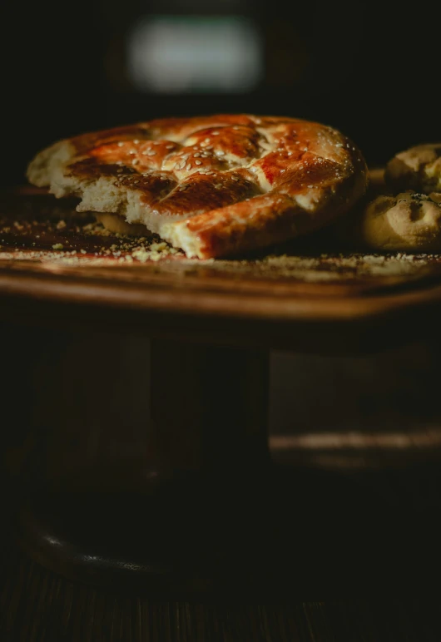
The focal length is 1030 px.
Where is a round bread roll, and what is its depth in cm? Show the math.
Pixel: (211, 179)
Edges: (27, 174), (366, 181)
Size in pixels = √((366 - 27)² + (181 - 174)²) = 339 px
Real size ≈ 21.0 cm
Depth = focal length × real size / size in pixels = 1030 × 21.0 / 339 = 63.8 cm
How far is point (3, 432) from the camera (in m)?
0.878
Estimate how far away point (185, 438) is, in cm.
69.8
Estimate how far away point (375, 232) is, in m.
0.623
